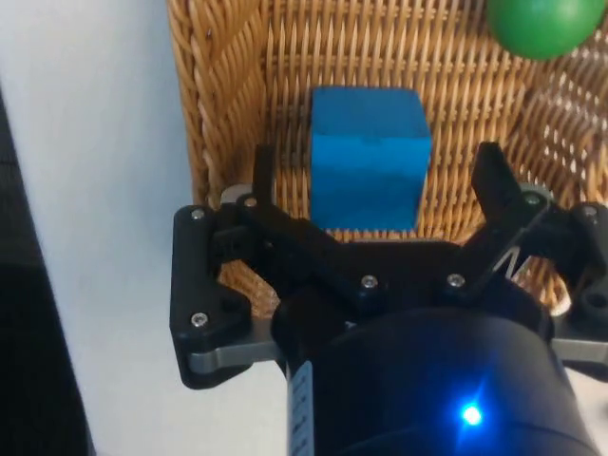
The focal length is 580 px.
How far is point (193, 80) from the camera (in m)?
0.221
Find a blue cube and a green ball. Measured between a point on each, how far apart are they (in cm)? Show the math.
Blue cube: pixel (366, 157), depth ≈ 23.7 cm
Green ball: pixel (542, 24), depth ≈ 21.9 cm
Offset in the image plane ≈ 8.0 cm
Depth offset = 23.7 − 21.9 = 1.8 cm
Distance = √(offset in the image plane² + depth offset²) = √(8.0² + 1.8²) = 8.2 cm
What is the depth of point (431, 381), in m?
0.106
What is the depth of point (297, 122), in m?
0.287
